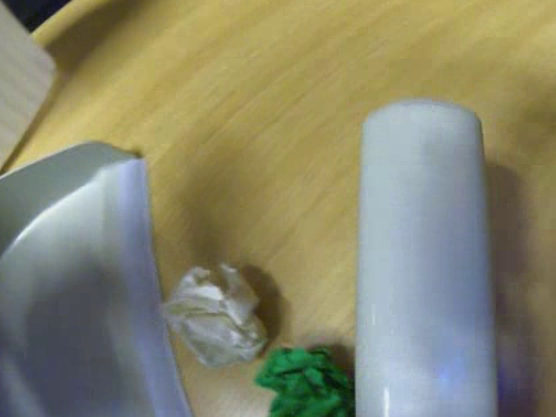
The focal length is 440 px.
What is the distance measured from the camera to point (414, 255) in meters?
0.097

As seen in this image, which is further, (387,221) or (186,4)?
(186,4)

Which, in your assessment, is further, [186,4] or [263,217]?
[186,4]

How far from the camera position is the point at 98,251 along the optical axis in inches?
8.75

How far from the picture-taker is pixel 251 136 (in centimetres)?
20.5

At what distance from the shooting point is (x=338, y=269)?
16.3cm

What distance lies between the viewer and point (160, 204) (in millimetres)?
215

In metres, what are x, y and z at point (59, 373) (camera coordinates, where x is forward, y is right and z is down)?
(0.206, -0.133, 0.093)

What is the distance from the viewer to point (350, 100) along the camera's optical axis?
0.192 metres

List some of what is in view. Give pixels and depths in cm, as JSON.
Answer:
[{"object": "green wad", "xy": [308, 393], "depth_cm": 13.4}, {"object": "white ball", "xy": [216, 313], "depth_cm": 16.4}, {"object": "dustpan", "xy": [51, 349], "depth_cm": 21.4}, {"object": "broom handle", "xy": [424, 309], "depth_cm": 9.1}]

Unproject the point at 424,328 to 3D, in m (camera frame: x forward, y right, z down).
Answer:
(0.089, 0.033, 0.031)

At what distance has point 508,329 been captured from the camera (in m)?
0.128

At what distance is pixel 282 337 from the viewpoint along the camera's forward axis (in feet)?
0.532

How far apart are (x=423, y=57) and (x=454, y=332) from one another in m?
0.159

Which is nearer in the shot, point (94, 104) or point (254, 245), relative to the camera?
point (254, 245)

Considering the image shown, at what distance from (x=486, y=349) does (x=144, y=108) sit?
0.796 ft

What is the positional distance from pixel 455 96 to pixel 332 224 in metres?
0.085

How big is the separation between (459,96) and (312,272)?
0.108m
